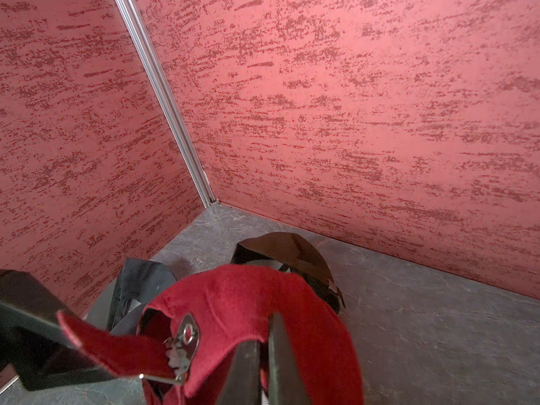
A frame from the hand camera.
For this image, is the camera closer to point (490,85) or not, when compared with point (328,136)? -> Yes.
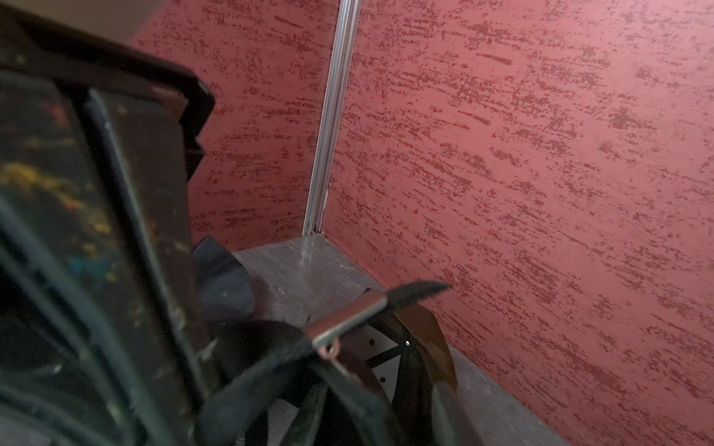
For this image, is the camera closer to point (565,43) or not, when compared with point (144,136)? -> No.
